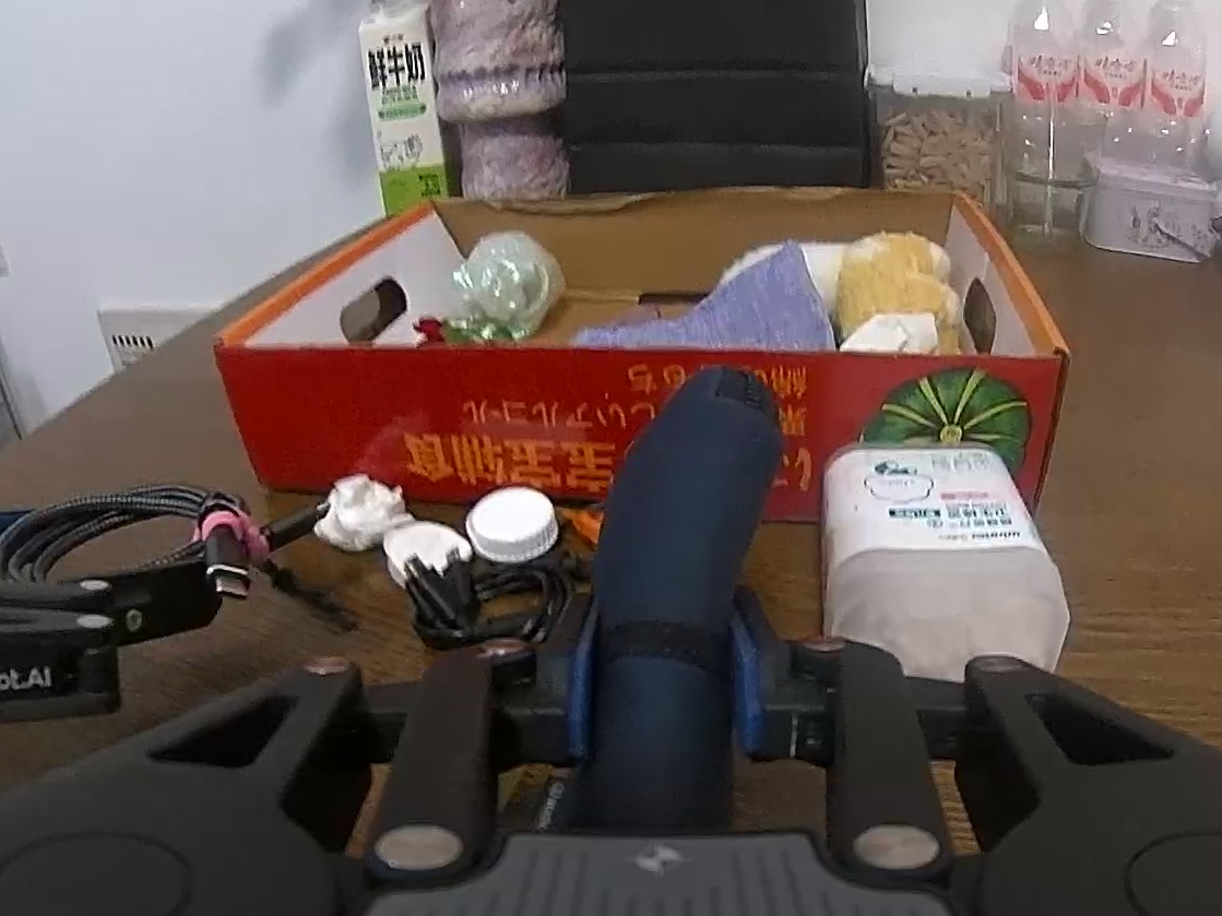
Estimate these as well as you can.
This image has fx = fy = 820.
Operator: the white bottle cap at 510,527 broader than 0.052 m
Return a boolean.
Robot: False
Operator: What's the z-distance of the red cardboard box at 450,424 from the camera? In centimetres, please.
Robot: It's about 29.9 cm away.
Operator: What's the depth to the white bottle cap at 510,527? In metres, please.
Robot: Looks like 0.276 m.
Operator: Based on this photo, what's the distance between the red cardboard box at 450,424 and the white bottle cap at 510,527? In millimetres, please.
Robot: That's roughly 50 mm.
